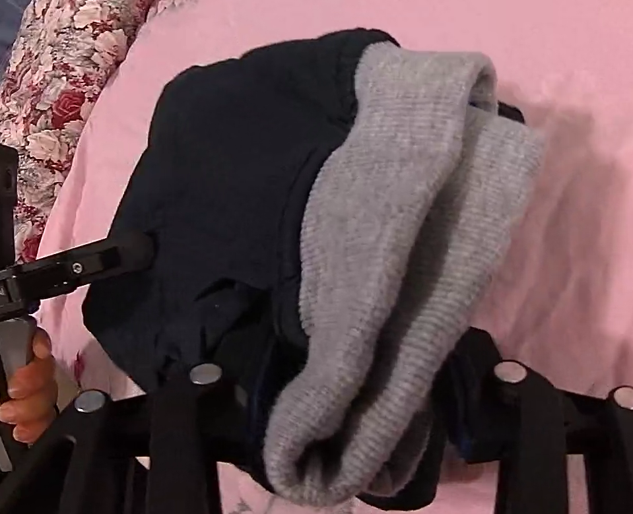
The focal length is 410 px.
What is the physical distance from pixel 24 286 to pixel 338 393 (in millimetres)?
154

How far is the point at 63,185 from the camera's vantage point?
1.844ft

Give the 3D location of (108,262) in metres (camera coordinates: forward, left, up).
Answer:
(0.175, 0.098, -0.006)

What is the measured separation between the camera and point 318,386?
7.4 centimetres

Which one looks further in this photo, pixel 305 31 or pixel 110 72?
pixel 110 72

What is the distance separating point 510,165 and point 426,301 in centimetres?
3.2

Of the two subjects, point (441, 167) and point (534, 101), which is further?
point (534, 101)

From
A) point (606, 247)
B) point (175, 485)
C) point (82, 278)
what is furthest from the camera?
point (82, 278)

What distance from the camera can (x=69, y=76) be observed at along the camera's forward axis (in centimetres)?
55.5

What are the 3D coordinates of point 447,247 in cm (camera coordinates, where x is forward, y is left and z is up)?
(7.6, -2.5, 0.1)

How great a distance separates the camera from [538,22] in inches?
5.96

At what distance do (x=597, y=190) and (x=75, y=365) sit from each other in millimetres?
375

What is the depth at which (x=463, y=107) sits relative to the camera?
79 mm

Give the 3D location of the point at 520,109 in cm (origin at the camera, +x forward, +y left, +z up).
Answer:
(14.7, -8.5, 6.0)

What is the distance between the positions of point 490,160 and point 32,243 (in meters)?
0.660

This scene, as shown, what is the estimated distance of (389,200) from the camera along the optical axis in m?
0.079

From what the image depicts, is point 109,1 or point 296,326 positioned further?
point 109,1

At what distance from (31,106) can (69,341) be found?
48.1 cm

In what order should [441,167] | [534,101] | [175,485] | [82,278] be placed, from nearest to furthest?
[175,485] < [441,167] < [534,101] < [82,278]

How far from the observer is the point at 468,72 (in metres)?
0.080

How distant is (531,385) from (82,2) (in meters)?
0.854

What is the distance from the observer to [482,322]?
0.128m

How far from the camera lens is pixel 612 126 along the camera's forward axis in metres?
0.118
